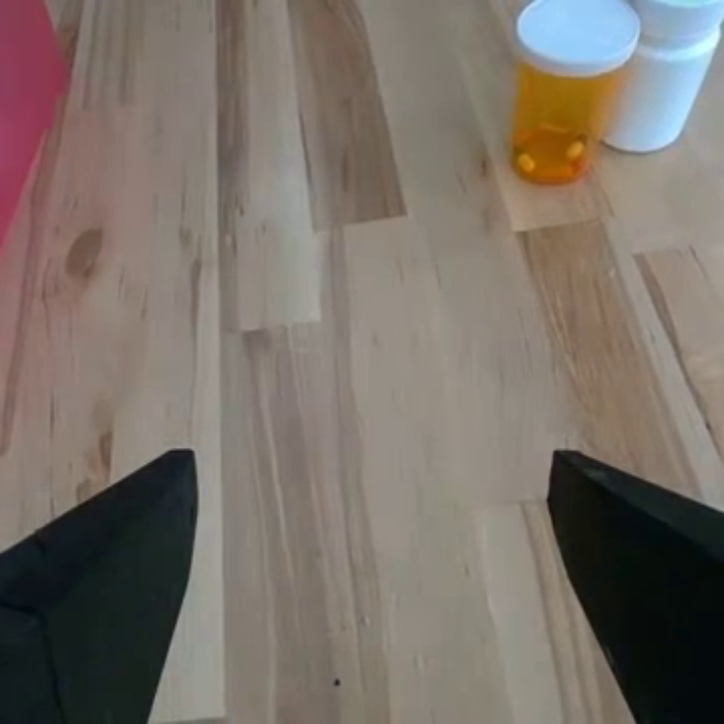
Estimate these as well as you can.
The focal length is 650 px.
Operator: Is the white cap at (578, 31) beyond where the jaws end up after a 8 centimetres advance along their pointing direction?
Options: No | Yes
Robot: Yes
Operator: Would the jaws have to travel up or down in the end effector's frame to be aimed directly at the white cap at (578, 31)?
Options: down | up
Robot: up
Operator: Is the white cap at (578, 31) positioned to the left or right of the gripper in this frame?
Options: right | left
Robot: right
